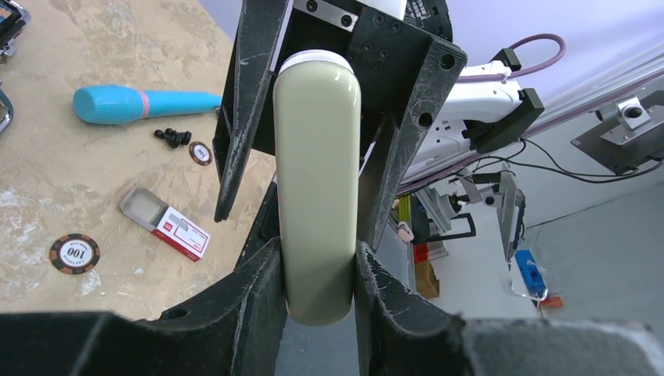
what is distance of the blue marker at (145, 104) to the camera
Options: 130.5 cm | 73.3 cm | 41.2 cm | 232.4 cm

41.2 cm

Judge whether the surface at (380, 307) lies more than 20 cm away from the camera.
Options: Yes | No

No

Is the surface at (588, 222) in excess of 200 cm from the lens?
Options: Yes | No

Yes

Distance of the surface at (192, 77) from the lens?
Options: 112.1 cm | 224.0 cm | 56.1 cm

56.1 cm

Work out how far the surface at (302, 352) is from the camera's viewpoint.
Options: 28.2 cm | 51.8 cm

51.8 cm

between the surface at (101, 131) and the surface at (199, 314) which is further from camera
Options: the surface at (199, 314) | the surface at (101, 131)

the surface at (101, 131)

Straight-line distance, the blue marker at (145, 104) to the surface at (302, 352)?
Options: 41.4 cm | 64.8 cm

41.4 cm

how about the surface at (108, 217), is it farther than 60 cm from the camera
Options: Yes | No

No

